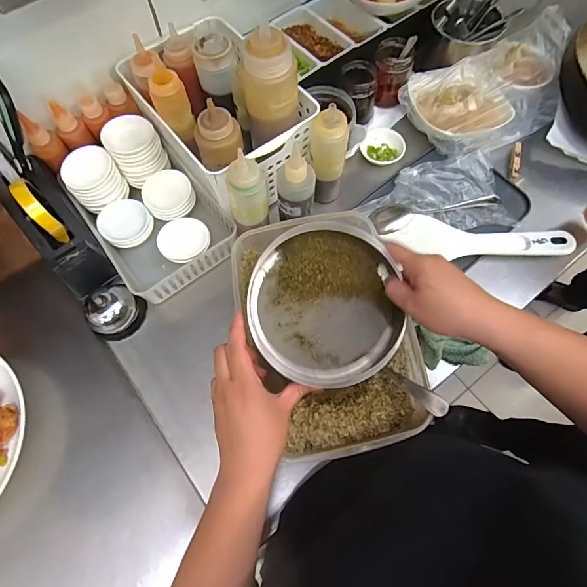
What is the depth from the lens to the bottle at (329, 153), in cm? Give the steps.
Opposite edges: (329, 104), (329, 202)
Physical size across the line of sight ≈ 13.9 cm
Size in the image = 202 - 104 = 98 px
Focal length ≈ 380 px
Depth = focal length × physical size / size in the image = 380 × 13.9 / 98 = 53.9 cm
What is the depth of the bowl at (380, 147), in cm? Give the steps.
Opposite edges: (359, 147), (406, 147)
Physical size across the line of sight ≈ 7.8 cm
Size in the image = 406 - 359 = 47 px
Depth = focal length × physical size / size in the image = 380 × 7.8 / 47 = 63.1 cm
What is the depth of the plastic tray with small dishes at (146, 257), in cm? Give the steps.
Opposite edges: (62, 179), (141, 297)
Physical size across the line of sight ≈ 20.9 cm
Size in the image = √((141 - 62)² + (297 - 179)²) = 142 px
Depth = focal length × physical size / size in the image = 380 × 20.9 / 142 = 55.9 cm
